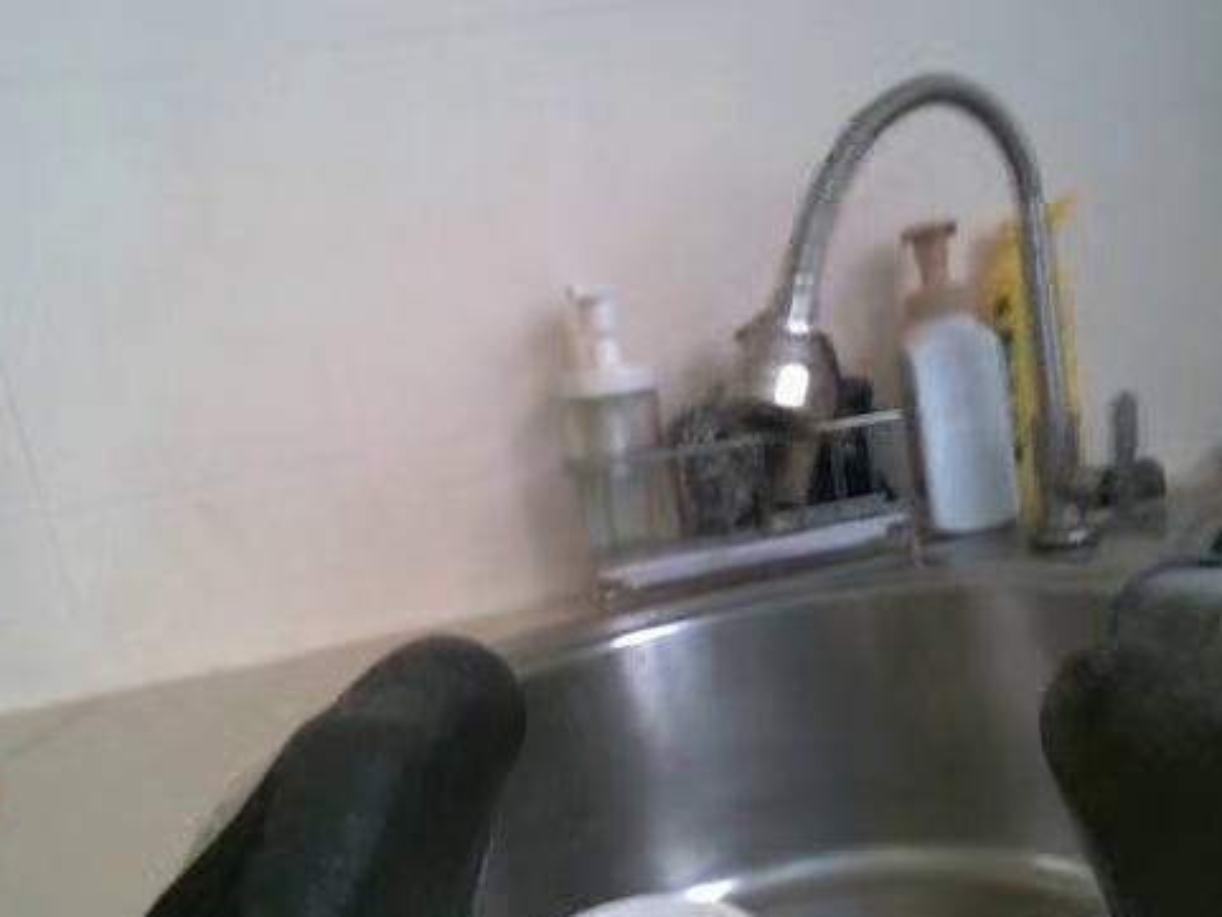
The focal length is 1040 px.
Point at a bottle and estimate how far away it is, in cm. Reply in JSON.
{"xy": [613, 402], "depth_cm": 58.0}
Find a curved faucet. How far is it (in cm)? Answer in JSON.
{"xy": [781, 354], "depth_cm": 40.3}
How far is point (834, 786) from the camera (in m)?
0.570
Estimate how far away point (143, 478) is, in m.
0.591
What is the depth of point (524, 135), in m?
0.596
